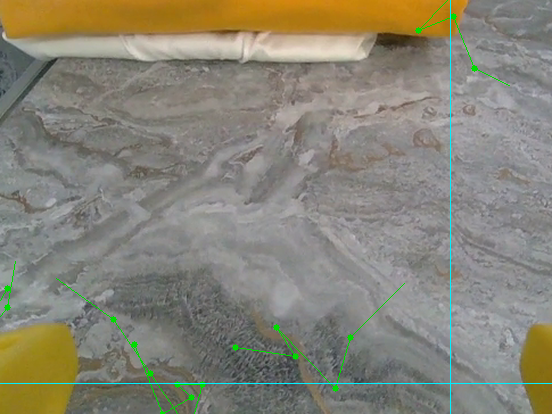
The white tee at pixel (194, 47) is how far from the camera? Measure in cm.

~26.6 centimetres

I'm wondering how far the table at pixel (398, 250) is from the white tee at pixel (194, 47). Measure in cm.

~17.3 centimetres

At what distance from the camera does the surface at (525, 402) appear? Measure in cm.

~14.6 centimetres

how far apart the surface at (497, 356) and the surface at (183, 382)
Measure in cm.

~11.0 centimetres

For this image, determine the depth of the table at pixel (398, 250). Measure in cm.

~18.4 centimetres

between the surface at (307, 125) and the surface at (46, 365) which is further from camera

the surface at (307, 125)

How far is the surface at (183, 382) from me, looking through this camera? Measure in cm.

~16.1 centimetres

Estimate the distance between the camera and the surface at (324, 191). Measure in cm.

~20.6 centimetres

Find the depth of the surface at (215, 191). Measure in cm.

~21.2 centimetres

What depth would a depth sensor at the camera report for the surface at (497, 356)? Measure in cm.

~15.5 centimetres

